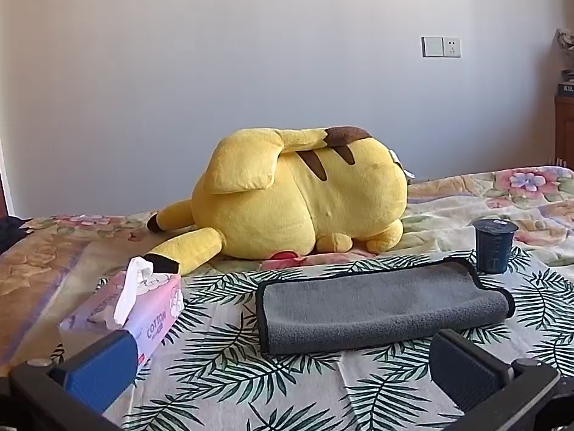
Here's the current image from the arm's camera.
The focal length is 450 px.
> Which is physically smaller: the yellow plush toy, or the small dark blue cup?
small dark blue cup
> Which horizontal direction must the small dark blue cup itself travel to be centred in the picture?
left
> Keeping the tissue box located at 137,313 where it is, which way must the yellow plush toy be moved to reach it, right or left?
left
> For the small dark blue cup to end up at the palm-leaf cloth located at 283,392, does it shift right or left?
left
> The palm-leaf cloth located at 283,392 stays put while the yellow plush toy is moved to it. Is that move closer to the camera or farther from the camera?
closer
